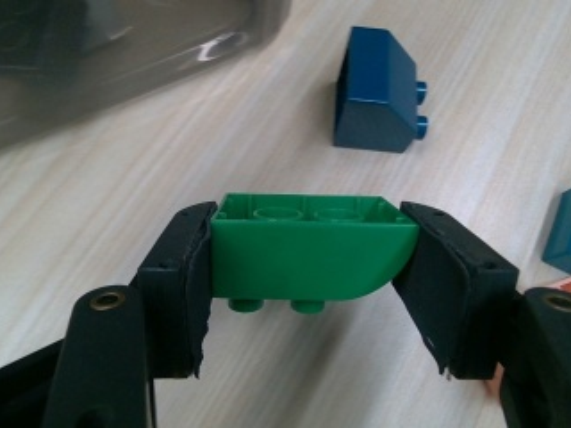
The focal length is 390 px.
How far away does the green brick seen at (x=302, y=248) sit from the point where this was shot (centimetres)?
8.1
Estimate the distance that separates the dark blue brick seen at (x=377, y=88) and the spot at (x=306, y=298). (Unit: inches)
3.2
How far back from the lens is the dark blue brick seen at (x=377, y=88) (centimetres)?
13.1
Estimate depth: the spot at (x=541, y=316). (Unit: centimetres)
6.3
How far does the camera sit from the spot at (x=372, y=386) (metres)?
0.130
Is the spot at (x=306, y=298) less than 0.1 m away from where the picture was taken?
Yes
